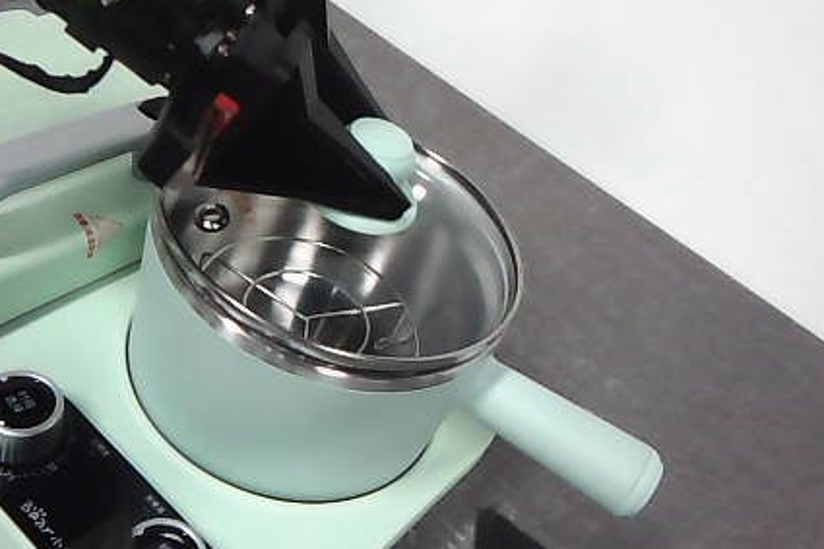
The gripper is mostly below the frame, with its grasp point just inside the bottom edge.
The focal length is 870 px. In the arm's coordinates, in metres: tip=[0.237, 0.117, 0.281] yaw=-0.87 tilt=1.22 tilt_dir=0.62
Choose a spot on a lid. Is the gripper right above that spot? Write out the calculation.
Lid: at (332, 295)
Spot straight below the gripper: below the picture
Offset right in the picture ≈ 0.050 m
Offset up in the picture ≈ 0.243 m
Picture right, in the arm's axes = (cos(yaw), sin(yaw)) = (cos(-0.87), sin(-0.87)) = (0.645, -0.764)
Picture up, in the arm's axes = (-sin(yaw), cos(yaw)) = (0.764, 0.645)
Move = offset right · picture right + offset up · picture up = 0.050 · (0.645, -0.764) + 0.243 · (0.764, 0.645) = (0.218, 0.119) m
Target = tip + move = (0.237, 0.117) + (0.218, 0.119) = (0.455, 0.236) m
Distance to move = √(0.218² + 0.119²) = 0.248 m
Lined up (within 0.02 m)? 0.248 ≥ 0.02, so no
